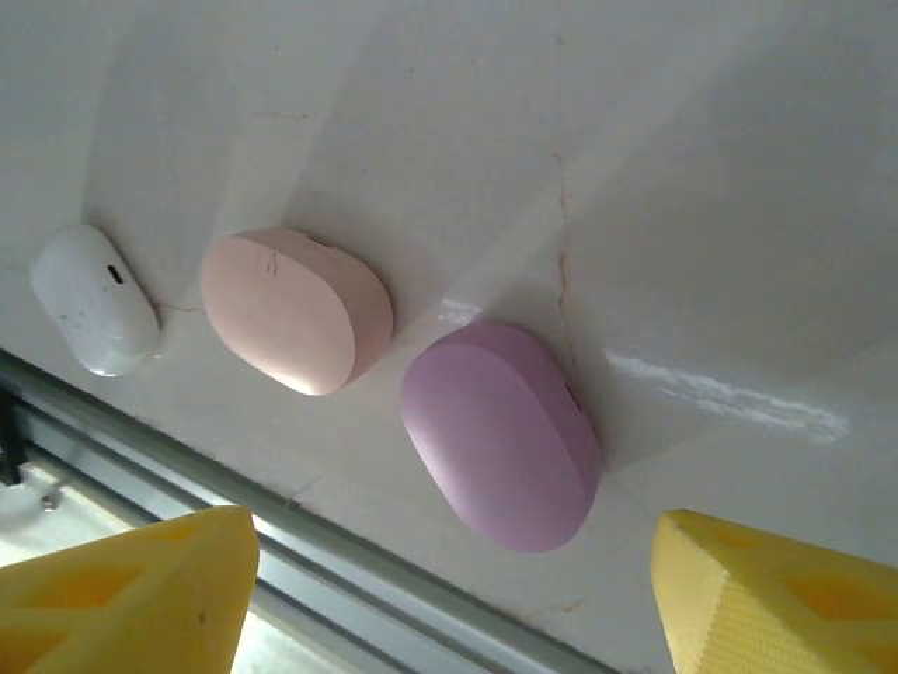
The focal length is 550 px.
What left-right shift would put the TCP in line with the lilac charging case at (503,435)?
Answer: right: 0.5 inches
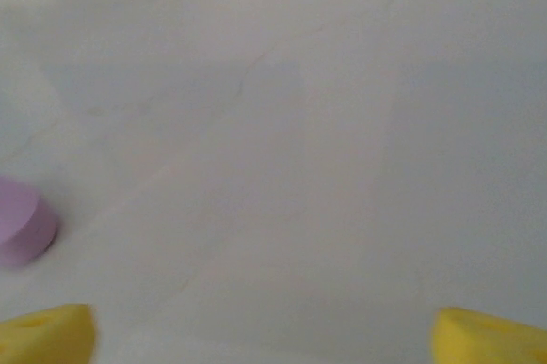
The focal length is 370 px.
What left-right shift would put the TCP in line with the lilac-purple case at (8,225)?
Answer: left: 4.8 inches
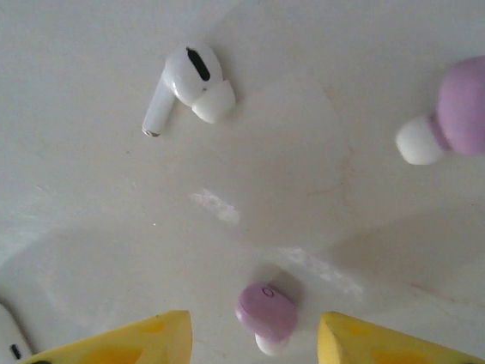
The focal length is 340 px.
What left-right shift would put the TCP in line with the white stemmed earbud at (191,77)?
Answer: left: 0.7 inches
